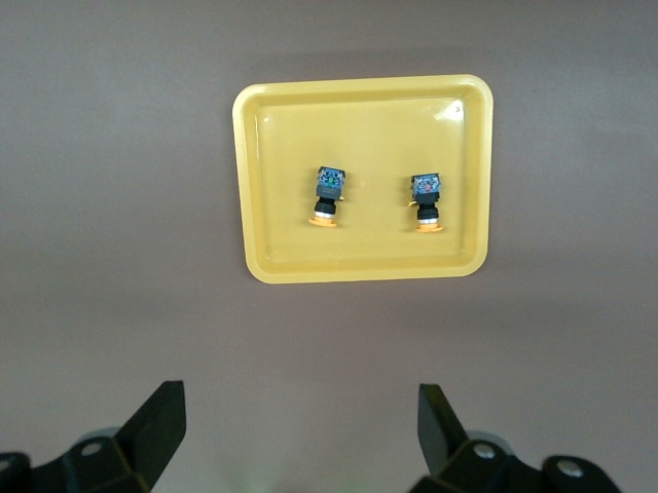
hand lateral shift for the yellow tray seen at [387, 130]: Right: 0.090 m
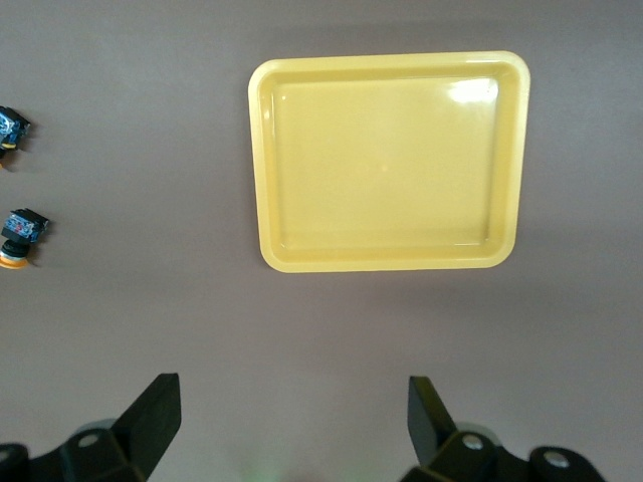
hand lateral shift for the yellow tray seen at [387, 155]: Right: 0.096 m
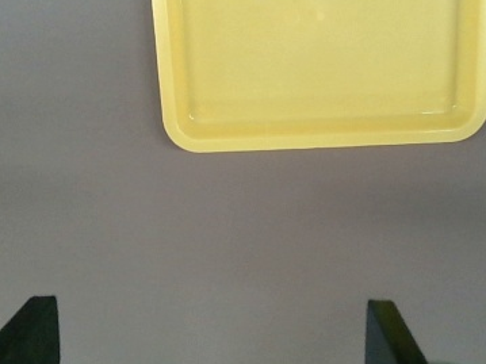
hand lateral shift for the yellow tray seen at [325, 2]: Right: 0.089 m
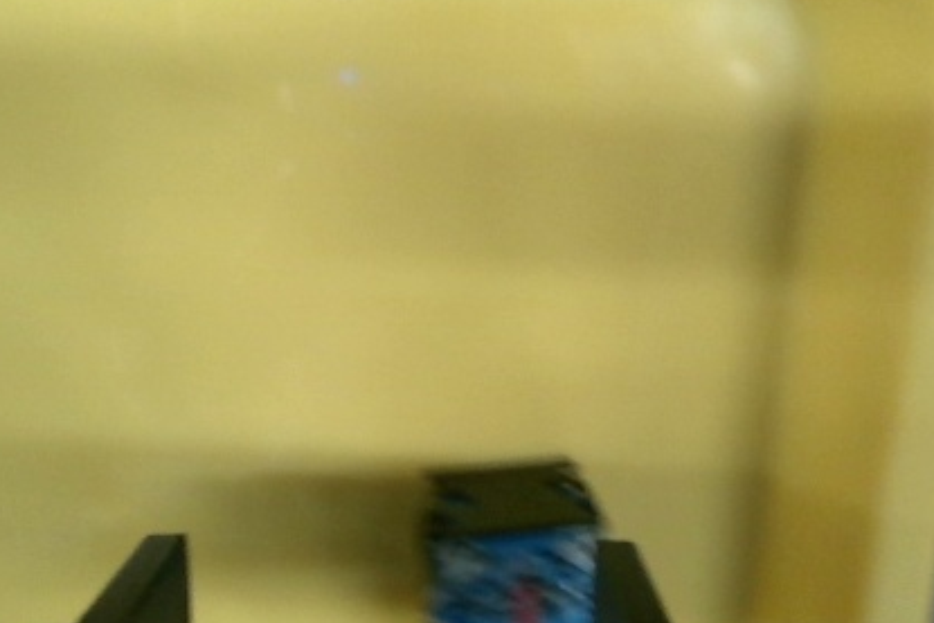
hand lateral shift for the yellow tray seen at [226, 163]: Left: 0.033 m
